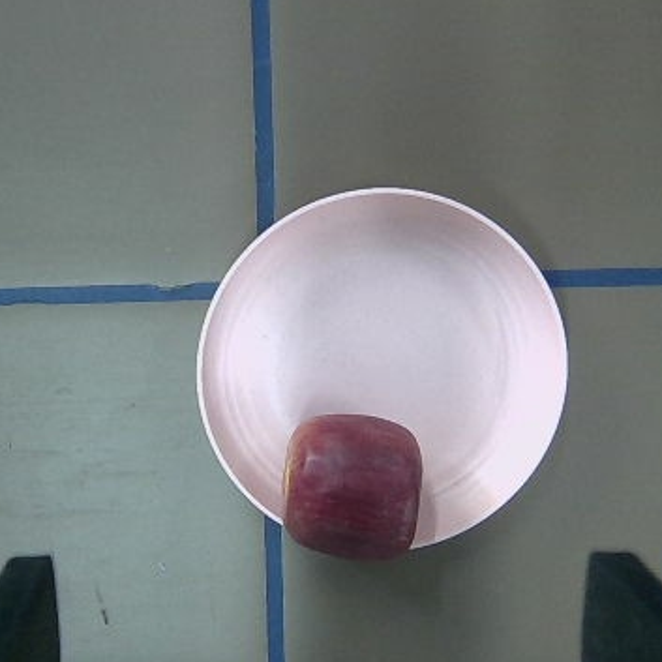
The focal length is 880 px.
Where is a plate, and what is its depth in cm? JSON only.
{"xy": [391, 321], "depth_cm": 48.1}
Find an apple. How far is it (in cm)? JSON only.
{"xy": [353, 486], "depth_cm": 42.9}
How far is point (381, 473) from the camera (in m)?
0.430
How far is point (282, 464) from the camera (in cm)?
49.0
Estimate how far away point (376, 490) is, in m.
0.430
